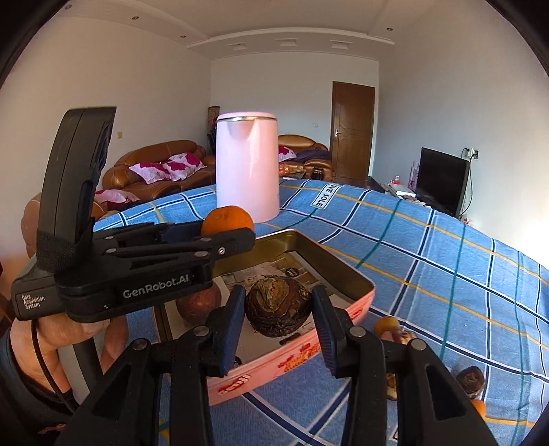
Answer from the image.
In terms of distance from the camera, does the point at <213, 90> exceed the point at <311, 392>?
Yes.
Which is further off, the point at <158, 160> or the point at <371, 339>?
The point at <158, 160>.
Which is nearer to us in this shot, the point at <219, 81> or the point at <118, 310>?
The point at <118, 310>.
depth of the point at <157, 295>
Roughly is fine.
82mm.
Tell me the distance between the point at <157, 295> and the point at <158, 160>. Roughly is fine.
2886mm.
